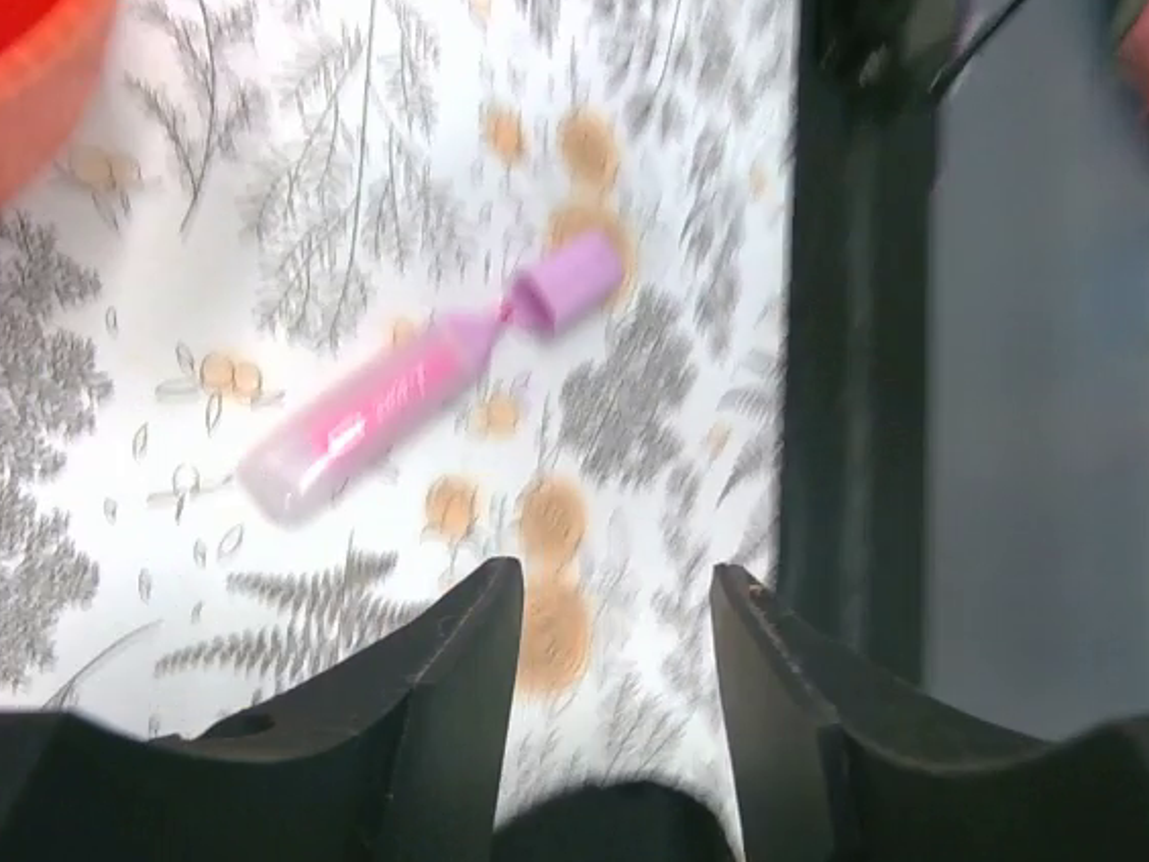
**Question:** checking depth order, the orange divided bowl at column 29, row 129 or the pink-capped highlighter at column 349, row 426 nearer the camera? Reply in plain English.
**Answer:** the orange divided bowl

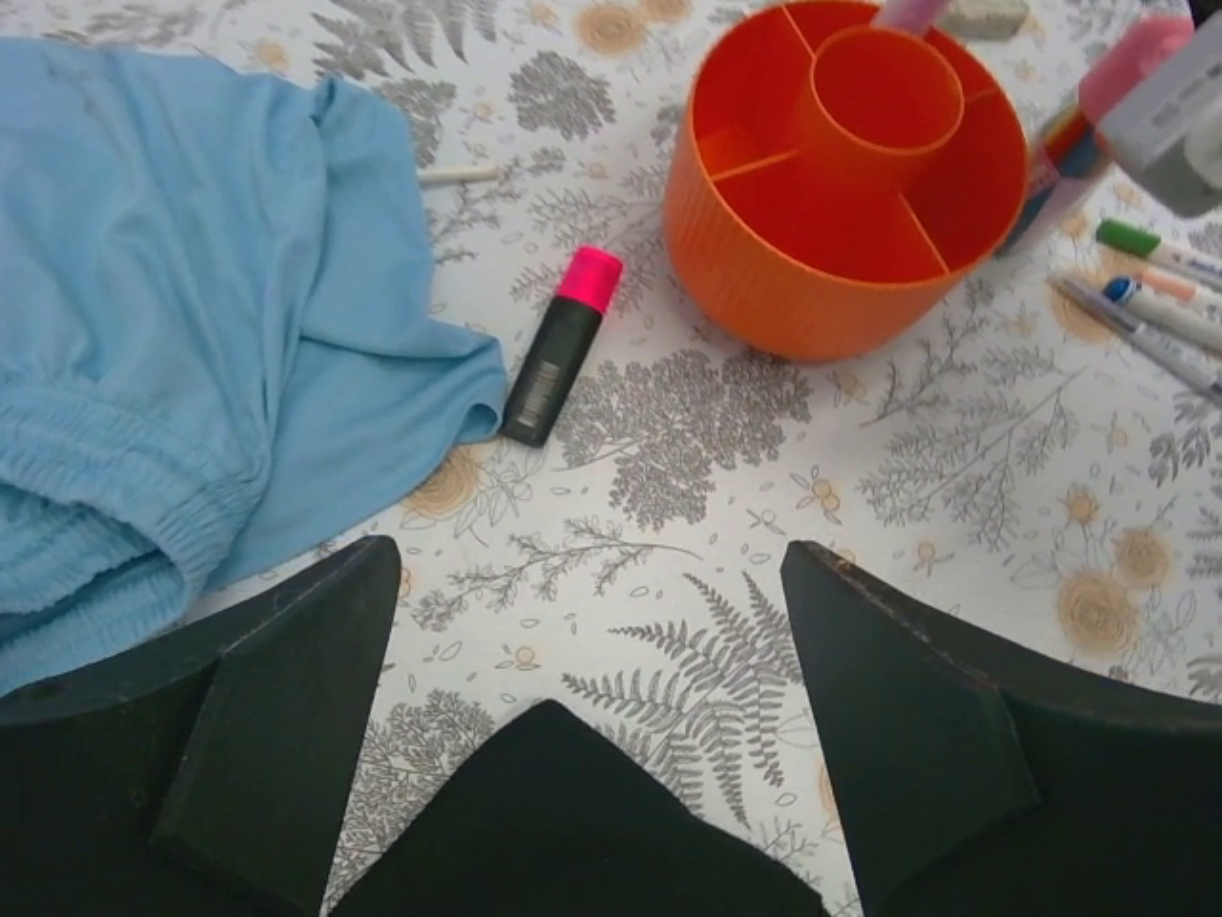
**Question:** checking depth order, the pink-capped highlighter at column 575, row 314 or the orange divided bowl at column 850, row 163 nearer the camera? Reply in plain English.
**Answer:** the orange divided bowl

